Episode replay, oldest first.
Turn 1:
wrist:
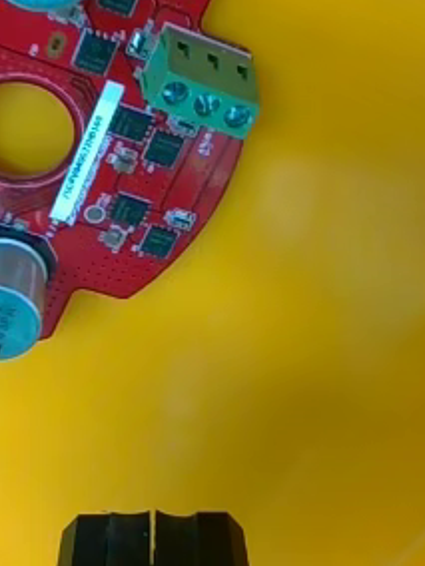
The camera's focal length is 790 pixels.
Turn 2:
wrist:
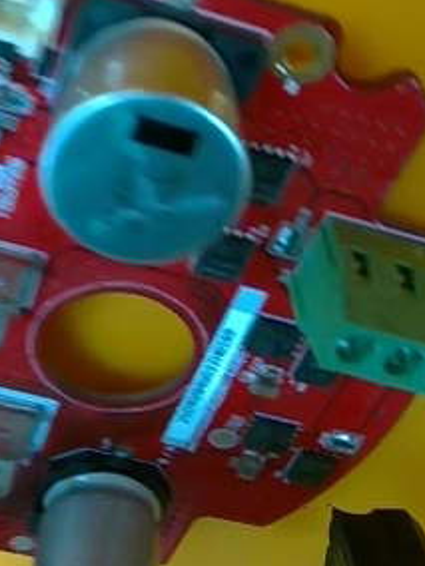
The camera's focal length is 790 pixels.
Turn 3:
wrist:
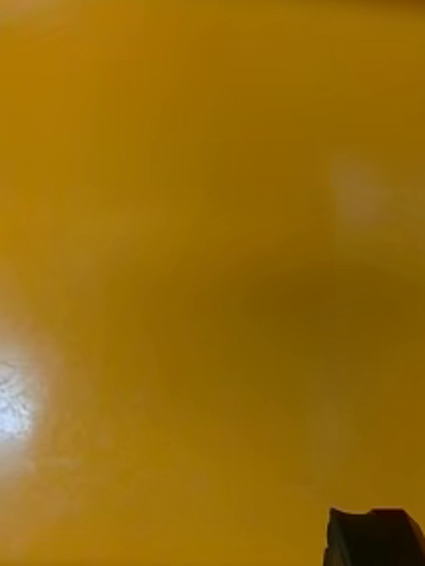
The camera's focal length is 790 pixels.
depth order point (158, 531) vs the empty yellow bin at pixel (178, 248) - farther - Point (158, 531).
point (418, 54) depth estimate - 22.1 cm.
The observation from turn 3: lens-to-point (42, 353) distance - 25.1 cm.
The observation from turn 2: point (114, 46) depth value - 6.3 cm.
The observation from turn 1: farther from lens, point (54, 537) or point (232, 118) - Point (54, 537).
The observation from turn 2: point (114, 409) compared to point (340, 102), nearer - Point (340, 102).
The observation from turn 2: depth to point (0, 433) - 10.1 cm.
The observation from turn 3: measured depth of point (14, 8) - 19.9 cm.
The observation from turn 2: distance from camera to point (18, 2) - 6.2 cm.
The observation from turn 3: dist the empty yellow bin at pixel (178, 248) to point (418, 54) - 9.0 cm.
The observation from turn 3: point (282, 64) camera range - 21.7 cm.
